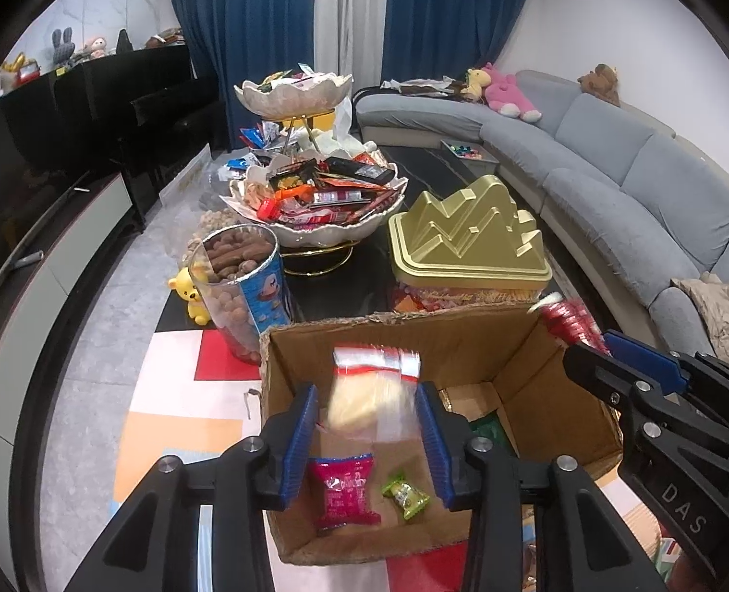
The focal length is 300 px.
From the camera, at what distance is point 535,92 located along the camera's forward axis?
1608 mm

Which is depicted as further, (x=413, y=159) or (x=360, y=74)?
(x=360, y=74)

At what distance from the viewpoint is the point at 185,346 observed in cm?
35.3

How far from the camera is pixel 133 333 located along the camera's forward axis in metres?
0.846

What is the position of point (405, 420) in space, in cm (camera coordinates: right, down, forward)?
(1.7, 5.1, 11.3)

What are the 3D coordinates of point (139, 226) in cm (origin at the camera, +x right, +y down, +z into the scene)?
(-126.0, -41.1, 127.9)

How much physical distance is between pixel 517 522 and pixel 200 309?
1.382 feet

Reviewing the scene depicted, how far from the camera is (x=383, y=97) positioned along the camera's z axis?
5.128ft

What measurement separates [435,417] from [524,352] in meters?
0.216

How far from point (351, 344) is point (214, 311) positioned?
6.41 inches

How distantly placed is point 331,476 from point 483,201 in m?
0.311

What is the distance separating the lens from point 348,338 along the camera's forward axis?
8.15 inches

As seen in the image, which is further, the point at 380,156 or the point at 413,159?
the point at 413,159

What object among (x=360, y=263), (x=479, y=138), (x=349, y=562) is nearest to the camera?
(x=349, y=562)

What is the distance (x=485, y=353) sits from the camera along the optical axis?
10.32 inches

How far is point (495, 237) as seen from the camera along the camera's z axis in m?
0.302

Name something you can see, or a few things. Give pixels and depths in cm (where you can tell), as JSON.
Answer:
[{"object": "gold mountain-shaped tin", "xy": [466, 237], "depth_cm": 30.7}, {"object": "grey sofa", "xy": [634, 180]}, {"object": "open cardboard box", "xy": [538, 372], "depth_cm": 23.8}, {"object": "green candy", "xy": [406, 494], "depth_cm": 22.4}, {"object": "pink packet", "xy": [346, 487], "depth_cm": 21.1}]

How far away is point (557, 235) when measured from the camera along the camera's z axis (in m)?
1.055
